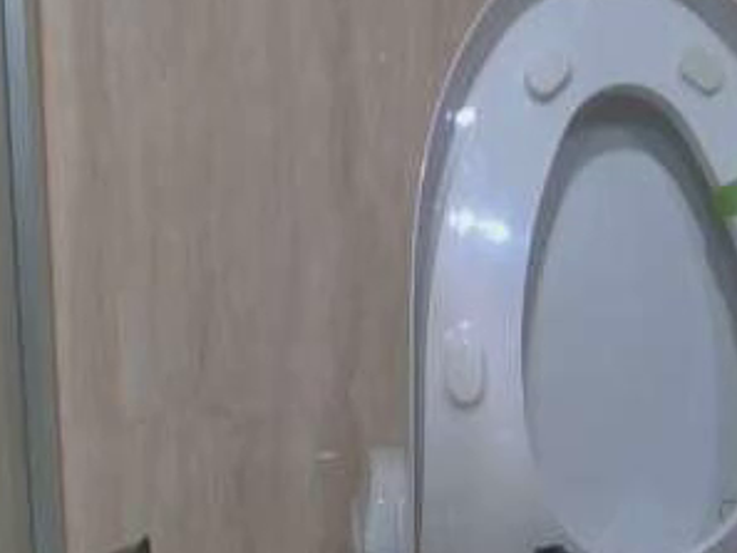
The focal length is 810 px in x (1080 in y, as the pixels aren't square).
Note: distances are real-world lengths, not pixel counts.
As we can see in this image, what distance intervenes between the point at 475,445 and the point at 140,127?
21.07 inches

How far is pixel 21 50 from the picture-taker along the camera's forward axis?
3.002 ft

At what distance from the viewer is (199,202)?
0.985 meters

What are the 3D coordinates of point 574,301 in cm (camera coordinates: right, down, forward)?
(18.2, 1.7, 73.6)

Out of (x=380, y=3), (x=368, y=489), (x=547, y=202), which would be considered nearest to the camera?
(x=547, y=202)

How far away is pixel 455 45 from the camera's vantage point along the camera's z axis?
986 millimetres

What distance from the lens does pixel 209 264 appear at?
99.4 cm

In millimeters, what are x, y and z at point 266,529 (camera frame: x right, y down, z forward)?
(-134, 244, 1026)

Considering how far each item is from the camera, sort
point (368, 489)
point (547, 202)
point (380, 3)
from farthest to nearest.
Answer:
point (380, 3) > point (368, 489) > point (547, 202)

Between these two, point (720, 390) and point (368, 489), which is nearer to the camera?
point (720, 390)

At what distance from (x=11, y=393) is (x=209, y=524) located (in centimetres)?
27.4

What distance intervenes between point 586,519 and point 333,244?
0.410 m

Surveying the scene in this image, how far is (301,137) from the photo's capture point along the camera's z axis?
0.986m

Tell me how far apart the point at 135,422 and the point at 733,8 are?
2.435 ft

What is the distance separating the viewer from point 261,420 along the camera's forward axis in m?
1.016

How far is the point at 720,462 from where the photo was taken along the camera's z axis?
74.5cm

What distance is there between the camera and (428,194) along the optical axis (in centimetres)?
68.3

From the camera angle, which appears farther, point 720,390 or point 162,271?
point 162,271

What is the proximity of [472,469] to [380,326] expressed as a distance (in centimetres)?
37.7

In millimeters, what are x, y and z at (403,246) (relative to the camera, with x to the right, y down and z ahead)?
(40, -28, 1009)

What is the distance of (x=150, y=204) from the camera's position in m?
0.981

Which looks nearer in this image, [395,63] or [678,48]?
[678,48]

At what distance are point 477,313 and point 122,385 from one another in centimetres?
52.5
